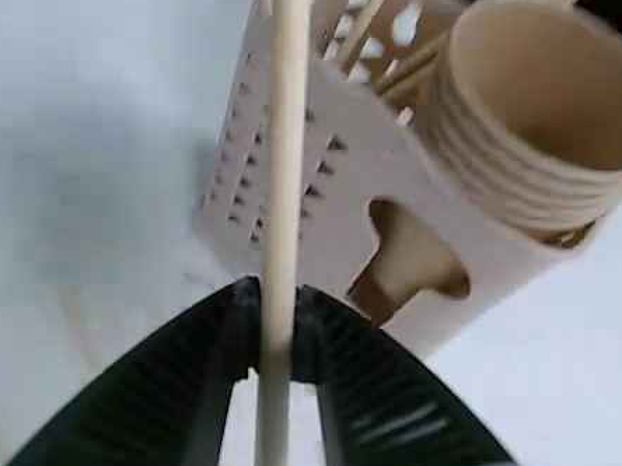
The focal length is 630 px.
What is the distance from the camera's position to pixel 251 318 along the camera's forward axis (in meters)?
0.129

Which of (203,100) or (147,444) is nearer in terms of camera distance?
(147,444)

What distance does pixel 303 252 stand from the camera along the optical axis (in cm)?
29.0

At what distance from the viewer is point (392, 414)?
9.7 cm

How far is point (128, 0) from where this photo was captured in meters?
0.406

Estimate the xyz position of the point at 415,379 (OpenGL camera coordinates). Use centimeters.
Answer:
(1.7, -2.4, -10.5)

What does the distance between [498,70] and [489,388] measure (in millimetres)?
187

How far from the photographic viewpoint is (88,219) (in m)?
0.338

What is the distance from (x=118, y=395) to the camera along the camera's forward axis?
0.100 m

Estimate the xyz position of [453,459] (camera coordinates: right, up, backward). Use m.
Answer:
(0.019, -0.031, -0.086)

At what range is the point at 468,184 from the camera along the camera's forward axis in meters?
0.203

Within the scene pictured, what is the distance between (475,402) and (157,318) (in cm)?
17.5

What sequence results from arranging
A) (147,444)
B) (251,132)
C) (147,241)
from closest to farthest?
(147,444) → (251,132) → (147,241)

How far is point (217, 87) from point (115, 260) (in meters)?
0.131

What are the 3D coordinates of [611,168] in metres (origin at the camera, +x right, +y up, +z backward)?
(0.106, 0.023, -0.221)

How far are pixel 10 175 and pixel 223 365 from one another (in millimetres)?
273

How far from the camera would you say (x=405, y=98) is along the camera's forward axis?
0.259m

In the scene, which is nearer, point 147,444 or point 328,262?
point 147,444

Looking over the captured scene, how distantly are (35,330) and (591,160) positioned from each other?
258mm

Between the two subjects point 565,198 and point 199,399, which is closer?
point 199,399

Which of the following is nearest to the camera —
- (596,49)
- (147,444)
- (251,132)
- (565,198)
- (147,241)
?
(147,444)

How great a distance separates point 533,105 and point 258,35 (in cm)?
10.9

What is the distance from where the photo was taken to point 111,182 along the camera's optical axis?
0.350 metres
